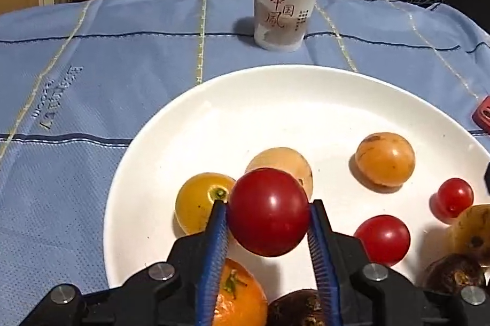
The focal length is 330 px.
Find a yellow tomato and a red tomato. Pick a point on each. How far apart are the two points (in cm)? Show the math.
Yellow tomato: at (200, 203), depth ≈ 14.7 cm
Red tomato: at (269, 212), depth ≈ 10.8 cm
Difference in the image plane ≈ 3.2 cm
Depth difference = 14.7 − 10.8 = 3.9 cm
Straight-line distance = √(difference in the image plane² + depth difference²) = √(3.2² + 3.9²) = 5.0 cm
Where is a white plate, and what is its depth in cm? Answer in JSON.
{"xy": [272, 80], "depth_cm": 24.3}
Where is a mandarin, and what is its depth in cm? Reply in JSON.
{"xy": [237, 315], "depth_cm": 10.8}
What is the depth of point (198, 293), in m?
0.07
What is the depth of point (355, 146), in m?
0.23
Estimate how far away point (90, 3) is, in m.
0.37
